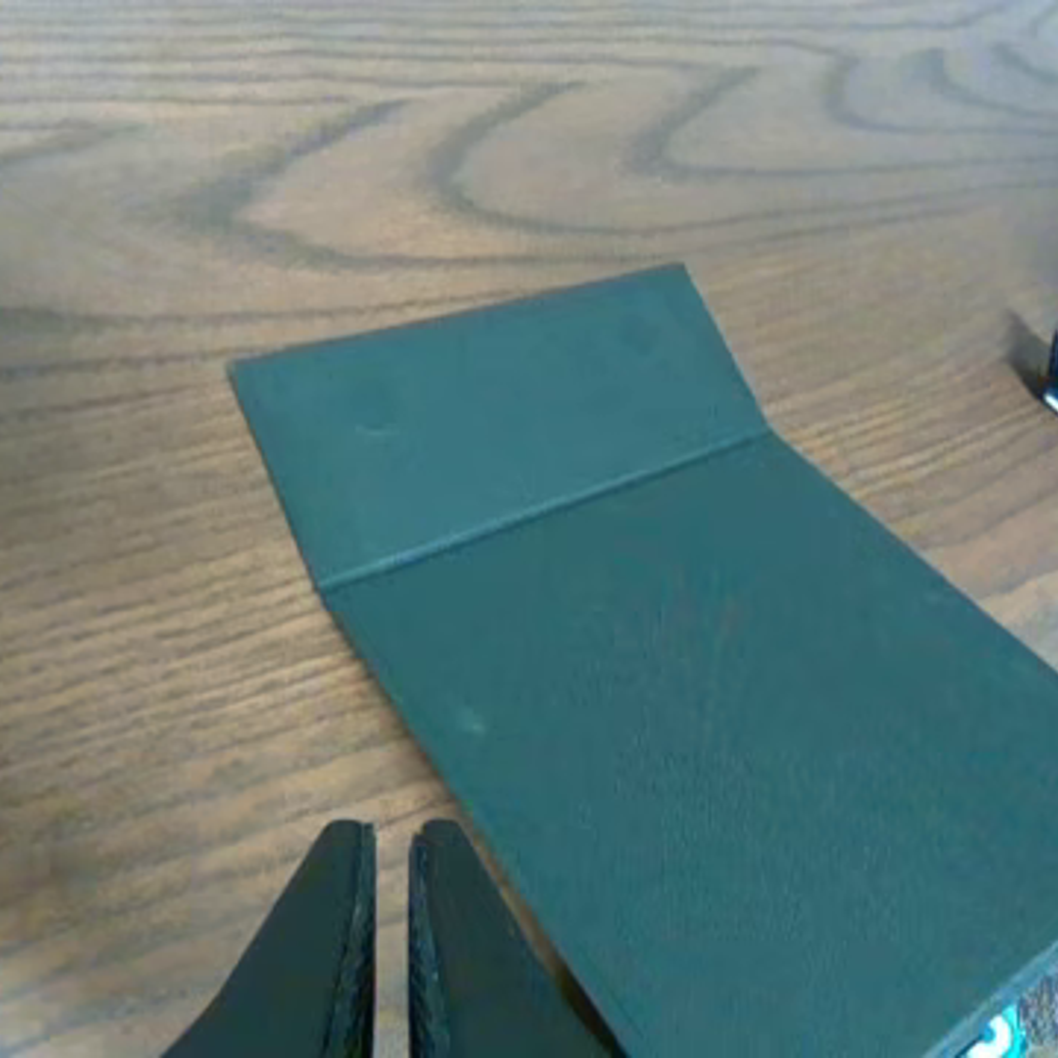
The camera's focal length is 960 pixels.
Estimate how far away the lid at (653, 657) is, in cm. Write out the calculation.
Real size ≈ 25.6 cm
Opposite edges: (339, 340), (999, 1007)
Size in the image = √((999 - 339)² + (1007 - 340)²) = 938 px
Distance from the camera = focal length · real size / size in the image = 960 · 25.6 / 938 = 26.2 cm
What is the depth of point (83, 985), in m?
0.23
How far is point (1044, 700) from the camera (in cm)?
28.6
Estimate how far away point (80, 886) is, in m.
0.24
